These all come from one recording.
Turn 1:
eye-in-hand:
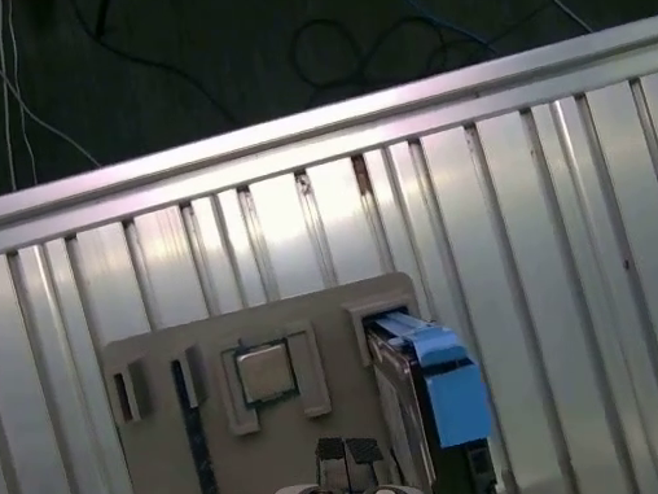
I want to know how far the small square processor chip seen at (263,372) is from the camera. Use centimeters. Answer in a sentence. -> The small square processor chip seen at (263,372) lies at roughly 32.0 cm from the camera.
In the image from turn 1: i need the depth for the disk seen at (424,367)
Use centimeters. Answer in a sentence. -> The disk seen at (424,367) lies at roughly 18.4 cm from the camera.
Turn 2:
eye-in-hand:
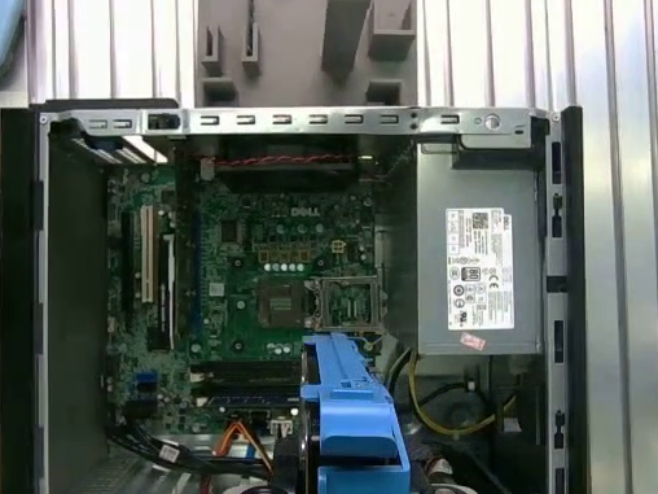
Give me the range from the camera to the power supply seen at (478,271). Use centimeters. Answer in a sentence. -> The power supply seen at (478,271) is at a depth of 33.1 cm.
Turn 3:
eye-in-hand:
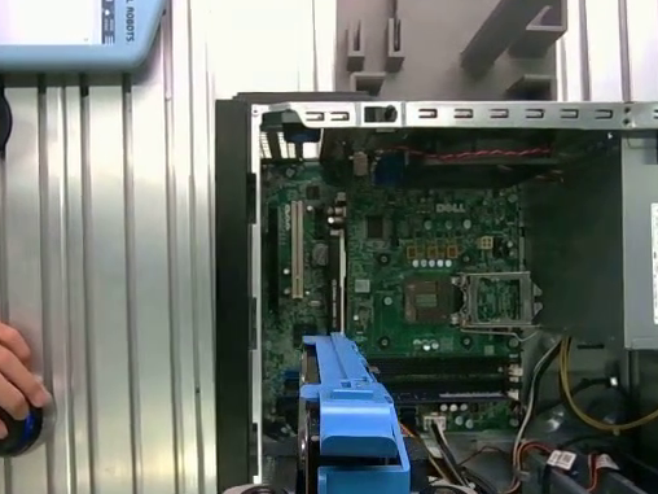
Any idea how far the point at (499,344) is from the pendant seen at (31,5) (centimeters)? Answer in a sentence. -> In the real scene, the point at (499,344) and the pendant seen at (31,5) are separated by 51.8 cm, point to point.
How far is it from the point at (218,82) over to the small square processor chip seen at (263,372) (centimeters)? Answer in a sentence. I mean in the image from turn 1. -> The direct distance between the point at (218,82) and the small square processor chip seen at (263,372) works out to 101.1 cm.
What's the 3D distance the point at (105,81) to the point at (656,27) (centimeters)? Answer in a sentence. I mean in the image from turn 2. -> In the real scene, the point at (105,81) and the point at (656,27) are separated by 53.6 cm, point to point.
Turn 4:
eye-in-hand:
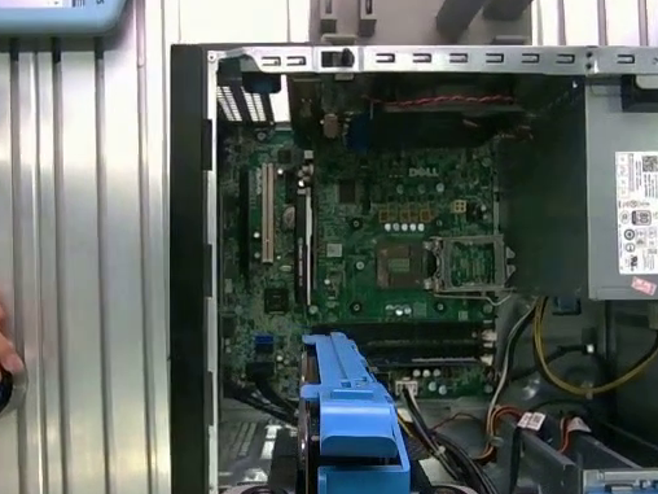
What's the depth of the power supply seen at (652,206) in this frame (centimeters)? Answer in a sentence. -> The camera sees the power supply seen at (652,206) at a depth of 32.8 cm.
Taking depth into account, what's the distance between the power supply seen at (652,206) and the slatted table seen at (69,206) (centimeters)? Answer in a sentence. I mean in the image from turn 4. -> The power supply seen at (652,206) and the slatted table seen at (69,206) are 46.8 cm apart.
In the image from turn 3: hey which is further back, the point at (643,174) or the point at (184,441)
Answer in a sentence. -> Of the point at (643,174) and the point at (184,441), the more remote from the camera is the point at (184,441).
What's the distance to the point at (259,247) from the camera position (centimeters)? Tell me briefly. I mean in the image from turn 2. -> The point at (259,247) sits 46.5 cm from the camera.
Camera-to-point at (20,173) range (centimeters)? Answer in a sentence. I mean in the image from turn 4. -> The camera sees the point at (20,173) at a depth of 47.3 cm.
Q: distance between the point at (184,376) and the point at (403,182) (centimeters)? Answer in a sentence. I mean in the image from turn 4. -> The distance from the point at (184,376) to the point at (403,182) is 26.3 cm.
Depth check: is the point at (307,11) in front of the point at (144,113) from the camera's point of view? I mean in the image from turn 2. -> no
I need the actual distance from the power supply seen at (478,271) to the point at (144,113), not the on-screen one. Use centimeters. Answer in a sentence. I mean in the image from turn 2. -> Going straight from the power supply seen at (478,271) to the point at (144,113) covers 23.0 cm.
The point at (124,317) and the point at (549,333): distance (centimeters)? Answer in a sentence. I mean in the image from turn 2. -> A straight line from the point at (124,317) to the point at (549,333) would be 34.8 cm long.
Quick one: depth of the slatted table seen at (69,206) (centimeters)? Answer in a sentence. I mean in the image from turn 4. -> The slatted table seen at (69,206) lies at roughly 47.1 cm from the camera.
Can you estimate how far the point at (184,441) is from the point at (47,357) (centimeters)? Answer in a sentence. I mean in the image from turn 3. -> distance from the point at (47,357) to the point at (184,441) is roughly 15.1 cm
